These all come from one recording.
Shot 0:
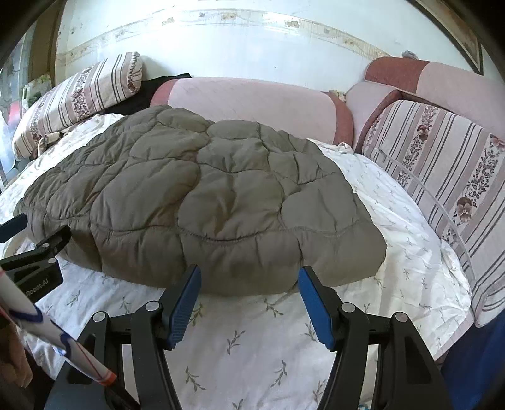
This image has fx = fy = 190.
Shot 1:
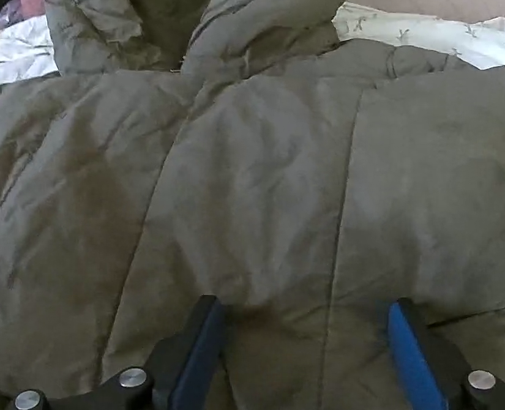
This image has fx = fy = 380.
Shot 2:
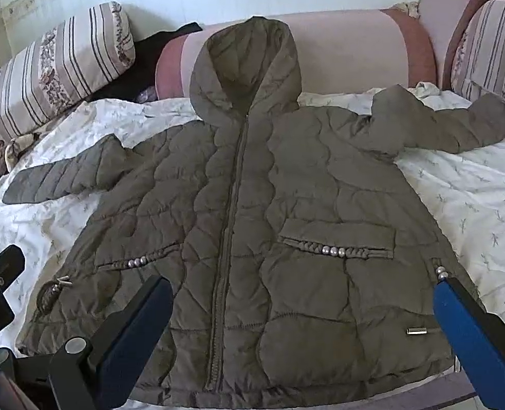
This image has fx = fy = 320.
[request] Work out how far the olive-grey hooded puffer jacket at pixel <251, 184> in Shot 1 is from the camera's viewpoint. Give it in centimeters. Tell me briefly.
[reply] The depth is 14.4 centimetres.
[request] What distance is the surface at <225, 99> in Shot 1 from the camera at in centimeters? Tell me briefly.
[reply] About 16.9 centimetres.
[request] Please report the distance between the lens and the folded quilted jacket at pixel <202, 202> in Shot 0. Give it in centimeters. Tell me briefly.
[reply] Maybe 17.6 centimetres.
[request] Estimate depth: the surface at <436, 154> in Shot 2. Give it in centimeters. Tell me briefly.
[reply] Maybe 56.7 centimetres.
